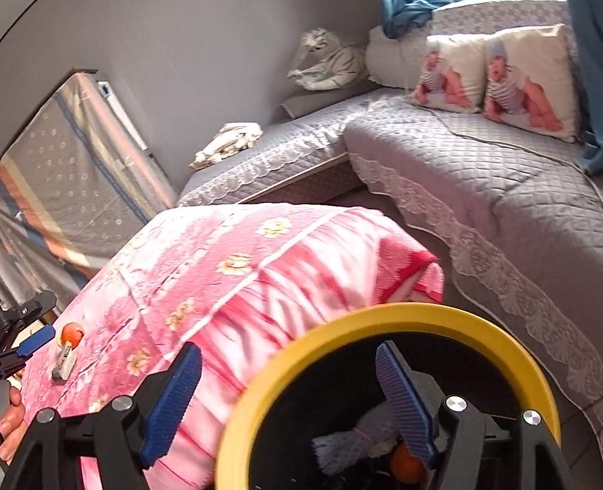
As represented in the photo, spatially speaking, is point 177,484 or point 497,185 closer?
point 177,484

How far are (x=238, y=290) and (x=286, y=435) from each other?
0.169m

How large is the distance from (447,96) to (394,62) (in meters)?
0.833

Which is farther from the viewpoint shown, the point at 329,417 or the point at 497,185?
the point at 497,185

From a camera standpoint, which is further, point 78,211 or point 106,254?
point 106,254

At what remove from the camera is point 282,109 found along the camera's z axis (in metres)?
2.160

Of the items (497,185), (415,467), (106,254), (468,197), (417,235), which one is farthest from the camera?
(106,254)

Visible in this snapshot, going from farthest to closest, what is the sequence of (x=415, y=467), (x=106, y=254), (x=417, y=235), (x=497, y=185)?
(x=106, y=254), (x=417, y=235), (x=497, y=185), (x=415, y=467)

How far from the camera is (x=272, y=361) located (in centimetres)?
26.0

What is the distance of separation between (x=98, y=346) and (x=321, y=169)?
1.267m

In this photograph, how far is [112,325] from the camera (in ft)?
1.362

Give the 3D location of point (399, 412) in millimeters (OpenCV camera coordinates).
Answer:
(35, 58, 86)

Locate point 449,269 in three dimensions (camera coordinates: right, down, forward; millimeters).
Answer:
(418, 63, 741)

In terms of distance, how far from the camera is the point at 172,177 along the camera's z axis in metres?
2.223

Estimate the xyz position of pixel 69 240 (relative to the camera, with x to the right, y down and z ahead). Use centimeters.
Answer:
(-183.2, -8.1, 175.4)

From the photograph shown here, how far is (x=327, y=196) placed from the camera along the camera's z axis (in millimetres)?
1537

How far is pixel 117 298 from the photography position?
0.493 metres

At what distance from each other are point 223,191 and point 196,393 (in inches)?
50.65

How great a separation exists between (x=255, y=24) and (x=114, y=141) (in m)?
1.388

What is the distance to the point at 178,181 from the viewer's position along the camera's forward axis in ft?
7.346

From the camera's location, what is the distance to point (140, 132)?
1990 millimetres

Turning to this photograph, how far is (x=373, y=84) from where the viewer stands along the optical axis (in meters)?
1.890

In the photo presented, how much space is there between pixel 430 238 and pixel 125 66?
8.066 feet
